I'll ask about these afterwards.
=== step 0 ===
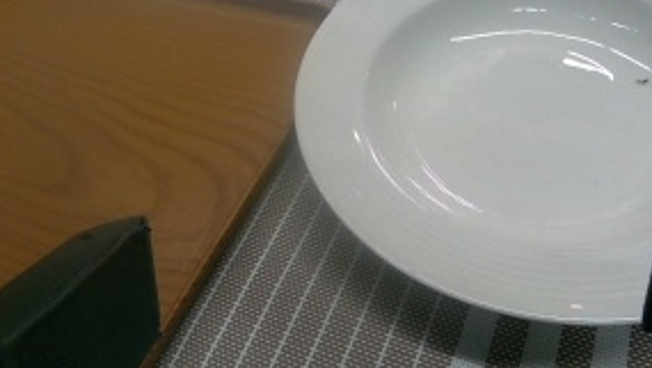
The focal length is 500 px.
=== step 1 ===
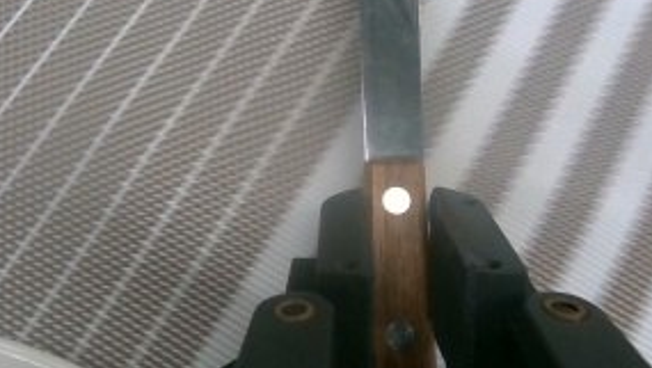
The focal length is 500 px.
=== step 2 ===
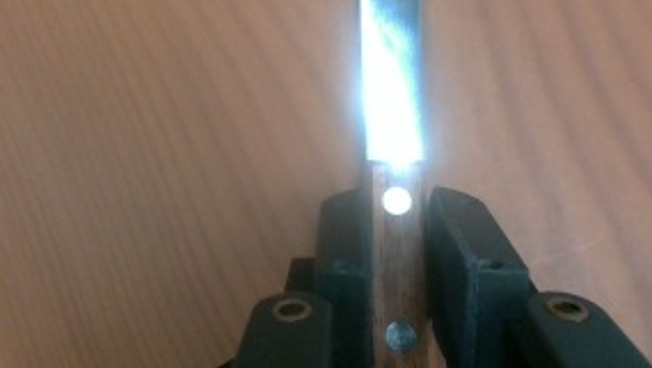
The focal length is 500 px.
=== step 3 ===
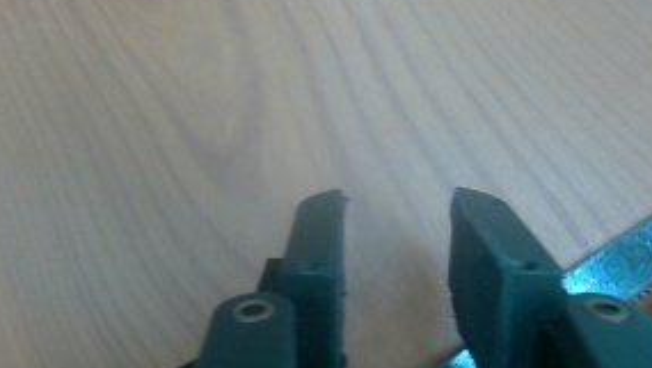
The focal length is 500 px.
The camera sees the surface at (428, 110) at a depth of 145 millimeters.
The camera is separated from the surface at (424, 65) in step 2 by 108 millimeters.
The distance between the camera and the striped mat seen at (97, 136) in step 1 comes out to 131 millimeters.
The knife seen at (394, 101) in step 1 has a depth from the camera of 96 millimeters.
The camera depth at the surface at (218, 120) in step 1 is 132 millimeters.
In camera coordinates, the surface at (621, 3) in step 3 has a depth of 146 millimeters.
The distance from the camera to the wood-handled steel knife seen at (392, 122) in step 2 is 97 millimeters.
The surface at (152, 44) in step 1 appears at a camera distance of 137 millimeters.
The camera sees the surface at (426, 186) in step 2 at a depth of 95 millimeters.
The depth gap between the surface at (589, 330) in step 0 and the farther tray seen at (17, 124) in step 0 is 112 millimeters.
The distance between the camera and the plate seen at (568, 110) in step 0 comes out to 224 millimeters.
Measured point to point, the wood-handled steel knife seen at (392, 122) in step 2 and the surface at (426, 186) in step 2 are 14 millimeters apart.
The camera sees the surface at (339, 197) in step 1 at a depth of 97 millimeters.
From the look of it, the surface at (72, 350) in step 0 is 66 millimeters from the camera.
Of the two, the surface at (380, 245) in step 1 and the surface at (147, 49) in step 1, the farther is the surface at (147, 49) in step 1.
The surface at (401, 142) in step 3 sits 144 millimeters from the camera.
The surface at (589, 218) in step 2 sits 110 millimeters from the camera.
